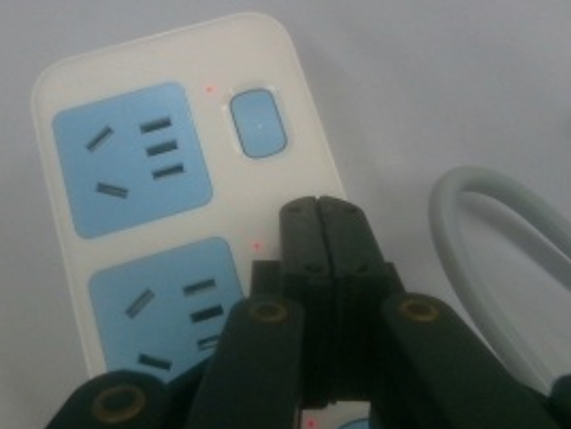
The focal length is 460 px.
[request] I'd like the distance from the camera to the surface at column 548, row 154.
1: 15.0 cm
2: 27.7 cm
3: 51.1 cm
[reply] 1: 15.0 cm
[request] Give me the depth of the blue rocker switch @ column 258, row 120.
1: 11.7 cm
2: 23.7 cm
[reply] 1: 11.7 cm
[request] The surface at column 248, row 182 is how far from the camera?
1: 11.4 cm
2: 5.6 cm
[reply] 1: 11.4 cm
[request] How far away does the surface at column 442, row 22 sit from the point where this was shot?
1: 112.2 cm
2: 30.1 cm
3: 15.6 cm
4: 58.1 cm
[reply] 3: 15.6 cm
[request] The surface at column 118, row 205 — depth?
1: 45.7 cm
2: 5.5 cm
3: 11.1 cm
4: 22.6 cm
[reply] 3: 11.1 cm
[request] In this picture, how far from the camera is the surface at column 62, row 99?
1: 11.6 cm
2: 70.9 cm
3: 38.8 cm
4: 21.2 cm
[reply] 1: 11.6 cm
